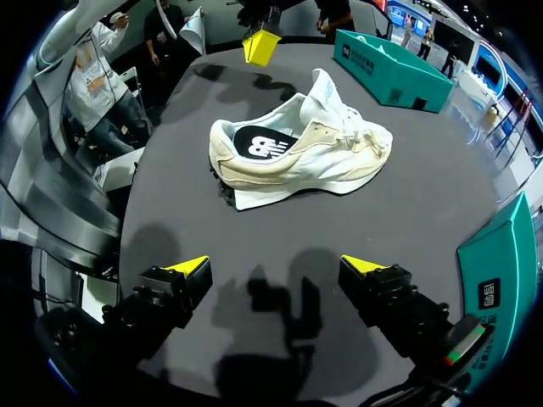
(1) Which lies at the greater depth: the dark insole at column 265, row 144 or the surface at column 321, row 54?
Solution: surface at column 321, row 54
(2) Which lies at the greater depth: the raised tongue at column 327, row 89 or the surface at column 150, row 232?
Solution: surface at column 150, row 232
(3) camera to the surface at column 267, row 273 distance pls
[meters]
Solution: 0.214
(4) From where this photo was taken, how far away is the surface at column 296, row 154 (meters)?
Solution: 0.190
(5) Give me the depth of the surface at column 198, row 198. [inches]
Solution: 10.7
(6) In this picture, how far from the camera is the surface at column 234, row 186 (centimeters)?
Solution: 22.6
